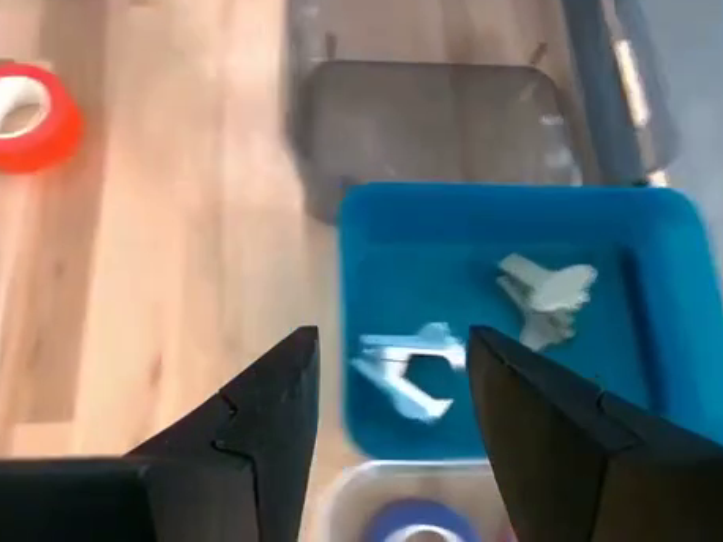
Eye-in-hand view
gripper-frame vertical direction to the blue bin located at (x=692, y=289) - Down.
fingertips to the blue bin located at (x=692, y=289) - 23 cm.
